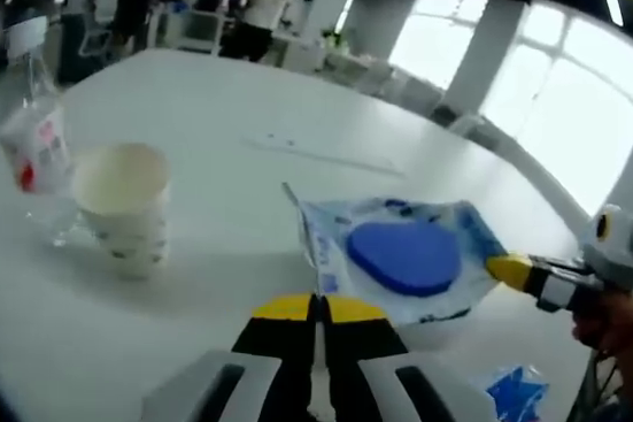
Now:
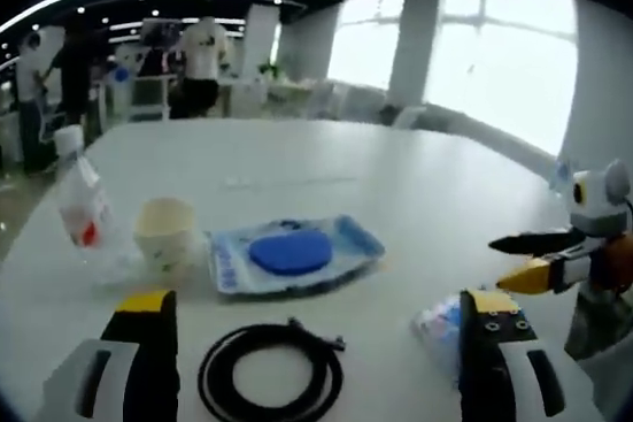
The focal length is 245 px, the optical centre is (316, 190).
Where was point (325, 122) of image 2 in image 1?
[379, 102]
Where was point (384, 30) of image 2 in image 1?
[457, 31]
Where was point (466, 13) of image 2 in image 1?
[545, 41]
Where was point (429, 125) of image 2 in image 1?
[478, 139]
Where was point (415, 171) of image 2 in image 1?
[467, 189]
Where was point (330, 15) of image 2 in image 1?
[405, 1]
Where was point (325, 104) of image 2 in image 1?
[380, 85]
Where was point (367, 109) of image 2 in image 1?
[421, 103]
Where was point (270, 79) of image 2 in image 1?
[331, 46]
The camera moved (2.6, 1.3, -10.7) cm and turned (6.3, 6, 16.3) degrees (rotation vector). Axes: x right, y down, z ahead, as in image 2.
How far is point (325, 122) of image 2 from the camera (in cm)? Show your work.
In image 1: (379, 102)
Lens distortion: too large to triangulate
Depth by eye ≈ 111.5 cm
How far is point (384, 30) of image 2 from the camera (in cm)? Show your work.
In image 1: (457, 31)
Lens distortion: too large to triangulate
Depth by eye ≈ 301.2 cm
